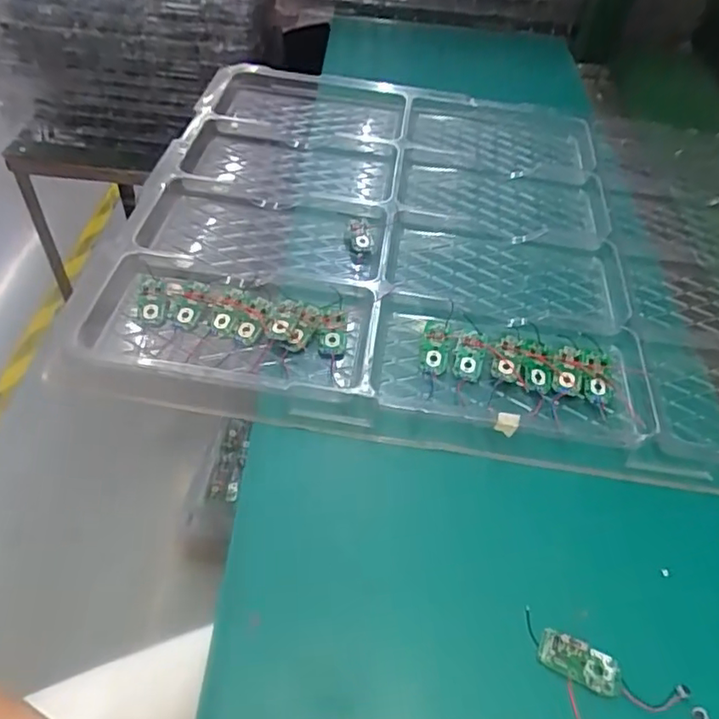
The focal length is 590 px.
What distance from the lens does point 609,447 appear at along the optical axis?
1.159 feet

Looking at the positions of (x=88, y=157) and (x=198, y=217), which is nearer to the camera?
(x=198, y=217)

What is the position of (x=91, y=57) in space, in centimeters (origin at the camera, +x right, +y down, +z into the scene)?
(-42.0, -47.3, 92.3)

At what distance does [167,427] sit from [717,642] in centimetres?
99.6

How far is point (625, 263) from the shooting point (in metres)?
0.455

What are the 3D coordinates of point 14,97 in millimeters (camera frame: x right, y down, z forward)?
(-564, -428, 962)

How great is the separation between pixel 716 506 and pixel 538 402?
11.4 centimetres

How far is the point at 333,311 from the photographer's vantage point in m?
0.398

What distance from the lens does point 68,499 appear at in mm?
1149

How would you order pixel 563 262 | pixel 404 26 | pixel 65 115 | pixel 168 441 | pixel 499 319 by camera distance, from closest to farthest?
pixel 499 319
pixel 563 262
pixel 404 26
pixel 65 115
pixel 168 441

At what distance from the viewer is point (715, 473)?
1.139 feet

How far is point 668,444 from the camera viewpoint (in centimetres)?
34.5

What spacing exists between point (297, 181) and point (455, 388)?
0.243 m

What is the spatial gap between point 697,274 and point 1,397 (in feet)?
3.890

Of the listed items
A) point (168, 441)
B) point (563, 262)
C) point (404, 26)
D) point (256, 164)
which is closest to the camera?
point (563, 262)

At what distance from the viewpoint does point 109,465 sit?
1143 mm

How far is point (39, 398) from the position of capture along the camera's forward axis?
111.0 centimetres

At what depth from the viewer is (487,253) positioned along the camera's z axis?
466mm

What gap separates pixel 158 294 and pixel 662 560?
0.348 metres

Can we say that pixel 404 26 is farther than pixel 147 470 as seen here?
No

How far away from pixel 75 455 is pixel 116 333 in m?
0.876

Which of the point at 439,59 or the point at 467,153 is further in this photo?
the point at 439,59

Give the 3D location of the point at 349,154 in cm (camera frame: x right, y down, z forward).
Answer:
(-0.9, -18.8, 54.0)
